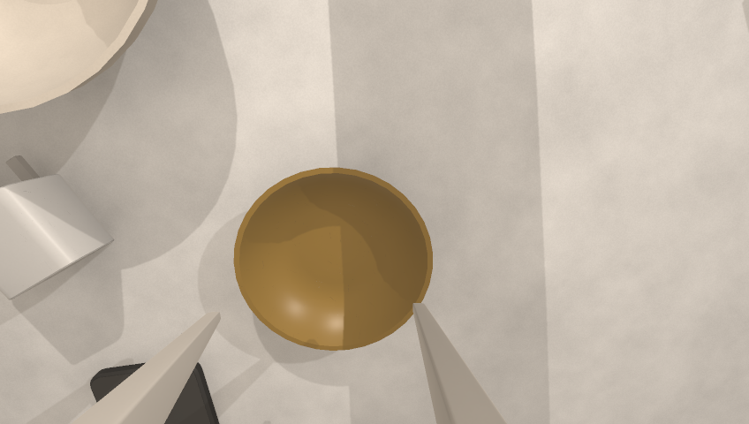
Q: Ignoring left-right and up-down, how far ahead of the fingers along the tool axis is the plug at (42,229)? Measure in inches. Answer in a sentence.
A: The forward distance from the fingertips along the tool axis to the plug at (42,229) is 1.1 in.
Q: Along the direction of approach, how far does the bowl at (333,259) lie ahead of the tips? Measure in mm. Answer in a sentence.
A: Counting only the direction the gripper points, the bowl at (333,259) is ahead of the jaw tips by 62 mm.
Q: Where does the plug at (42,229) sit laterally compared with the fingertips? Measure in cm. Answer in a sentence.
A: Measured sideways from the fingers, the position of the plug at (42,229) is 13.5 cm left.
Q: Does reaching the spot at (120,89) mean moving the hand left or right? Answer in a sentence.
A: In this image, the spot at (120,89) sits on the gripper's left.
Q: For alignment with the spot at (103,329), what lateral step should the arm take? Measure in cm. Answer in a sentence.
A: Compared with the fingertips, the spot at (103,329) sits off to the side by 14.6 cm left.
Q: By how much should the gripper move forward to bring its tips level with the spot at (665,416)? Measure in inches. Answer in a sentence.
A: Moving straight along its axis, the tool tip reaches the level of the spot at (665,416) after 2.7 in.
